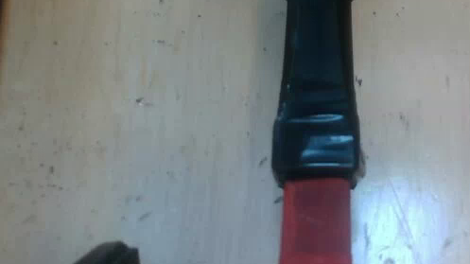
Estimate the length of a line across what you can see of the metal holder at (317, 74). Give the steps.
Actual size ~ 2.5 cm
Opposite edges: (272, 130), (358, 130)
Size in the image = 358 - 272 = 86 px
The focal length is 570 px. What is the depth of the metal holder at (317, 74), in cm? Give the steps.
Distance = focal length * actual size / size in the image = 570 * 2.5 / 86 = 16.6 cm
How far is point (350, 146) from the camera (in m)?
0.16
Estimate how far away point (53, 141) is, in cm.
26.5
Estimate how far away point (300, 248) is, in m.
0.16
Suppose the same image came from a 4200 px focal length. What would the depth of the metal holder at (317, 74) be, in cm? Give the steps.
Distance = focal length * actual size / size in the image = 4200 * 2.5 / 86 = 122.1 cm
